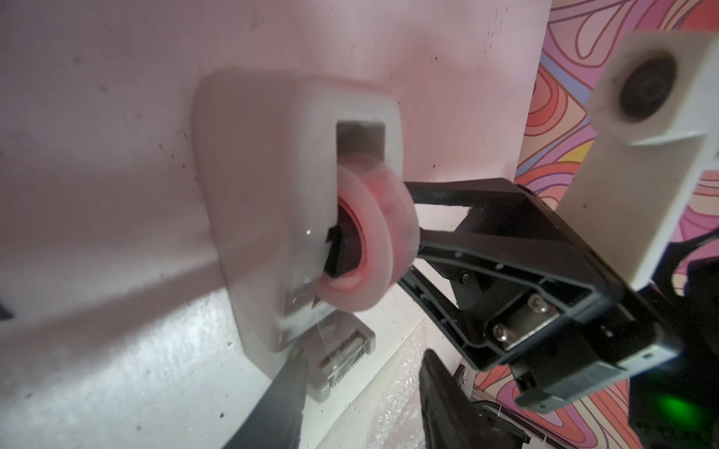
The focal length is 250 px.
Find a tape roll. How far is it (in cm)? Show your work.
Location: (373, 194)
Edge pixels: (361, 310), (384, 164)
Size in pixels = √((384 - 361)² + (310 - 164)²) = 148 px
True size ≈ 4.5 cm
Depth = focal length × true size / size in pixels = 250 × 4.5 / 148 = 7.6 cm
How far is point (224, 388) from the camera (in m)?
0.114
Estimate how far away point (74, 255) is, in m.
0.068
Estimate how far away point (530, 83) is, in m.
0.448
